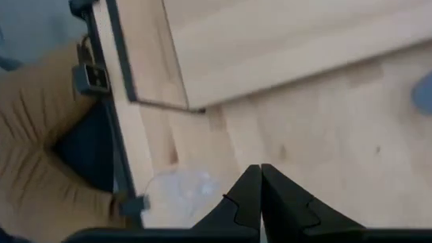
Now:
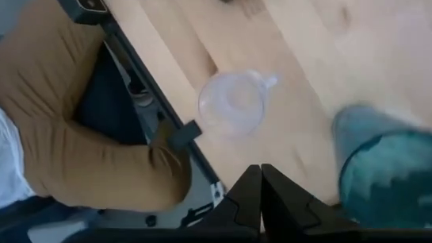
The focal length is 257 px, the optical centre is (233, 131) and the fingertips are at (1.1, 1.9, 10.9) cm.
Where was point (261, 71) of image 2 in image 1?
[210, 174]
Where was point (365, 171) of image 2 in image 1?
out of view
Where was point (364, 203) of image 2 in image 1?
out of view
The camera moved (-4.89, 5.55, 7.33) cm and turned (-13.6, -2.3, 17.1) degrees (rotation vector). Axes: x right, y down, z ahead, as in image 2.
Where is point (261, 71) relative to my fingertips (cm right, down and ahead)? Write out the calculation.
In image 1: (210, 174)
Lens distortion: small
Without the rotation = (210, 174) rotated by (13.6, 2.3, -17.1) degrees = (225, 117)
Parallax in y = 117 − 71 = 46 px
Pixels from centre = 117 − 131 = -14 px
Depth = (focal length × move down − pixels from centre × move ahead) ÷ parallax = (257 × 5.55 − (-14) × 7.33) ÷ 46 = (1426.35 − (-102.62)) ÷ 46 = 1528.97 ÷ 46 = 33.2 cm
Right of the camera = (x − centre x) × depth ÷ focal length = (261 − 233) × 33.2 ÷ 257 = 3.6 cm
Down from the camera = (y − centre y) × depth ÷ focal length = (71 − 131) × 33.2 ÷ 257 = -7.8 cm
From the fingertips = (right, down, depth) − fingertips = (3.6, -7.8, 33.2) − (1.1, 1.9, 10.9) = (2.5, -9.7, 22.3) cm
Between the fingers? no
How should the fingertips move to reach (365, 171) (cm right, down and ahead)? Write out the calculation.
In image 1: out of view, so can't triangulate
Depth by eye ≈ 19.7 cm
Right of the camera = (x − centre x) × depth ÷ focal length = (365 − 233) × 19.7 ÷ 257 = 10.1 cm
Down from the camera = (y − centre y) × depth ÷ focal length = (171 − 131) × 19.7 ÷ 257 = 3.1 cm
From the fingertips = (right, down, depth) − fingertips = (10.1, 3.1, 19.7) − (1.1, 1.9, 10.9) = (9.0, 1.2, 8.8) cm
Between the fingers? no
